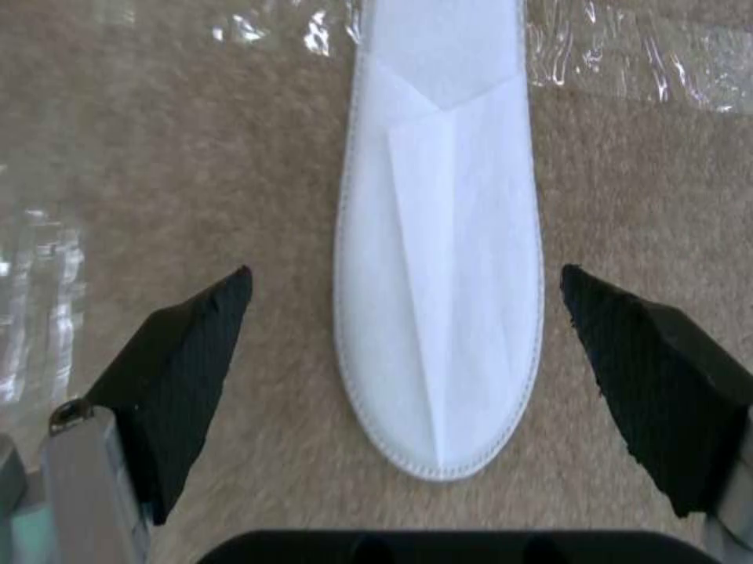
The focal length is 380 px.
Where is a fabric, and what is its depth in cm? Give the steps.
Pixel: (440, 294)
Endpoints: (338, 240), (539, 240)
Size in pixels = 539 - 338 = 201 px
True size ≈ 10.3 cm
Depth = focal length * true size / size in pixels = 380 * 10.3 / 201 = 19.5 cm
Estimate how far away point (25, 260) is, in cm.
15.9
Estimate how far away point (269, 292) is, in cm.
17.8
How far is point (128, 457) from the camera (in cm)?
6.9
